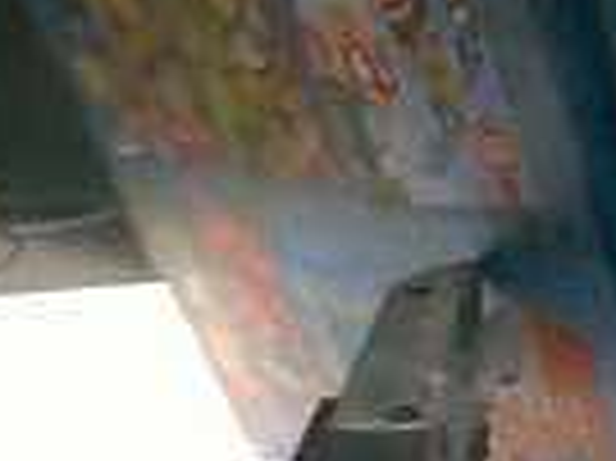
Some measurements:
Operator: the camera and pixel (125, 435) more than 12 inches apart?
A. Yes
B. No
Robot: A.
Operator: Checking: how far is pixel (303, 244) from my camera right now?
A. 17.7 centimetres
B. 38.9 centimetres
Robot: A.
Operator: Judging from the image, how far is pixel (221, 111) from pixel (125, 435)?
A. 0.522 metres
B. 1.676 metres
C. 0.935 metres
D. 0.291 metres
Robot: D.
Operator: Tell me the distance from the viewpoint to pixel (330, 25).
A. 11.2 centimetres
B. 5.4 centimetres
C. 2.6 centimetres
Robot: A.
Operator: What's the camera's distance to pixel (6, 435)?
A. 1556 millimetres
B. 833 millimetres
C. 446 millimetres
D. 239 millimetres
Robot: C.
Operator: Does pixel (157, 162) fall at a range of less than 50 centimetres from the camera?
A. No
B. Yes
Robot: B.
